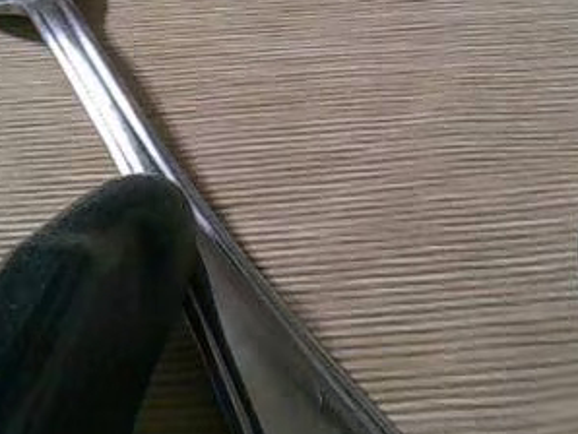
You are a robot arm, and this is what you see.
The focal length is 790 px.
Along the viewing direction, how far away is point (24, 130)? 0.126m, roughly.
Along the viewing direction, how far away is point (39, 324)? 0.069m, roughly.
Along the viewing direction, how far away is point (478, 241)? 0.107m, roughly.
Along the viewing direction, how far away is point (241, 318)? 0.103m, roughly.
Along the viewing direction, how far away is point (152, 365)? 0.094m, roughly.
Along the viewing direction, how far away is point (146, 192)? 0.101m, roughly.
